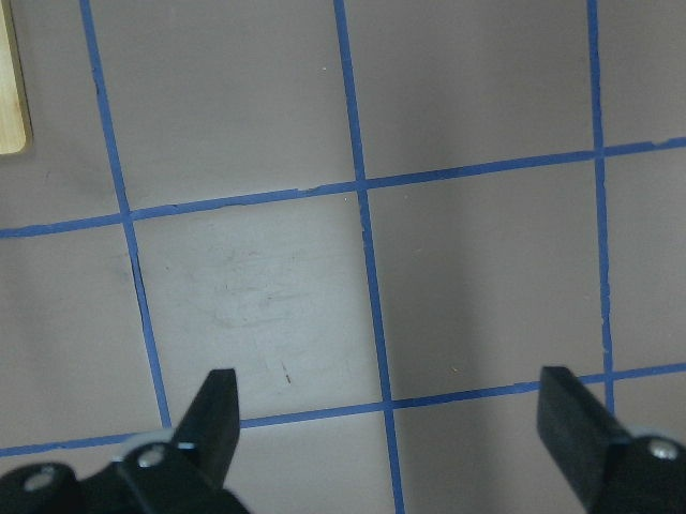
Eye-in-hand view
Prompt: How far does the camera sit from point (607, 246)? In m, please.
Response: Its depth is about 0.517 metres.

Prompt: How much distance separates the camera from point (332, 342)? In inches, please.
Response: About 20.9 inches.

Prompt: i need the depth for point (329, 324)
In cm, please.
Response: Point (329, 324) sits about 52.7 centimetres away.

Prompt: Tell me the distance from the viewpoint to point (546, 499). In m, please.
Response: About 0.565 metres.

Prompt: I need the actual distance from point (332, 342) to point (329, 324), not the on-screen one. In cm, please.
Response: Close to 1.9 centimetres.

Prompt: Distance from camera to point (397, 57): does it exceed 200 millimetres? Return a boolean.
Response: true

